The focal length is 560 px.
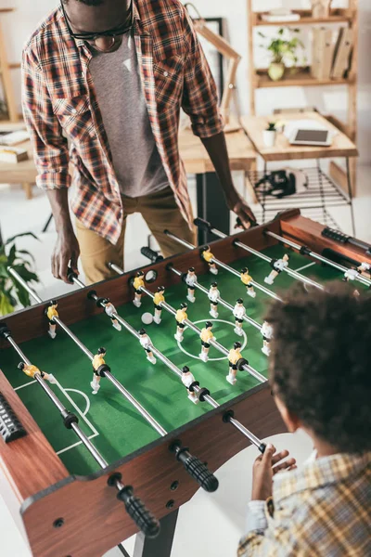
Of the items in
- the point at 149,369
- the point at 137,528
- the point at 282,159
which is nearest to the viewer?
the point at 137,528

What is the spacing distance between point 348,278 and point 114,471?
1.01 meters

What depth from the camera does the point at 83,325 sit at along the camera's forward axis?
1.73 metres

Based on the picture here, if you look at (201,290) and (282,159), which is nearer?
(201,290)

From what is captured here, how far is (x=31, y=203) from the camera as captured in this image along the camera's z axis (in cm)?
472

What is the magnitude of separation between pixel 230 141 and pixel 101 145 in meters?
1.36

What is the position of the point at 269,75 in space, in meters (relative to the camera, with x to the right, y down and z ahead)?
(0.66, -1.60, 4.45)

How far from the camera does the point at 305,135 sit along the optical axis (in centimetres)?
348

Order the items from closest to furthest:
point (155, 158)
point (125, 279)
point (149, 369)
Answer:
point (149, 369)
point (125, 279)
point (155, 158)

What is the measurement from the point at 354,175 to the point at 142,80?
3.04 m

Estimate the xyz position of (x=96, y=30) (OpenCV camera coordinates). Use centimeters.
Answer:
(-25, -71, 160)

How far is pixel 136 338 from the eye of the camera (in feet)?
5.46

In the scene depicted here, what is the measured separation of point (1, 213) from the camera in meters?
4.54

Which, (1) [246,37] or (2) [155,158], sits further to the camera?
(1) [246,37]

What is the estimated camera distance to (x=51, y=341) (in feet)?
5.47

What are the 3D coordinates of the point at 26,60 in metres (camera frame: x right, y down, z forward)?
(-0.53, -0.73, 1.88)

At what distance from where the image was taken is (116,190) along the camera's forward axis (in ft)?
7.01

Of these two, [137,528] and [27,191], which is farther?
[27,191]

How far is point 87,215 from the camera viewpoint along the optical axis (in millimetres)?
2229

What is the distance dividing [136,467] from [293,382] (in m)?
0.40

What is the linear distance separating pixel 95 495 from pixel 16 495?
0.50 ft

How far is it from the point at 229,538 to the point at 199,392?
835 mm

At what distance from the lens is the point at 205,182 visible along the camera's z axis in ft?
10.4
